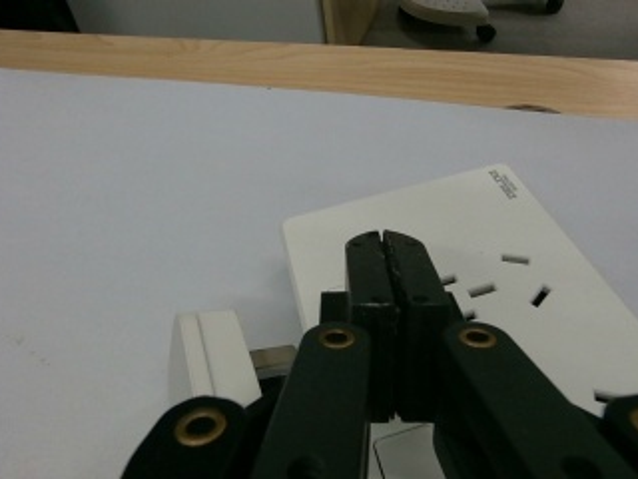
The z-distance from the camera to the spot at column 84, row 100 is 10.8 inches.
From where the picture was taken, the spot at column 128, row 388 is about 5.7 inches away.
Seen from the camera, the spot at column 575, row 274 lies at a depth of 4.7 inches.
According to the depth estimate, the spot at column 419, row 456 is 3.2 inches from the camera.
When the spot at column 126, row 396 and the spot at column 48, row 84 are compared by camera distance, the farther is the spot at column 48, row 84.
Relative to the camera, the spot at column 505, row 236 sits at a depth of 5.2 inches.
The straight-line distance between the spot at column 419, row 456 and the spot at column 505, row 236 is 3.0 inches.
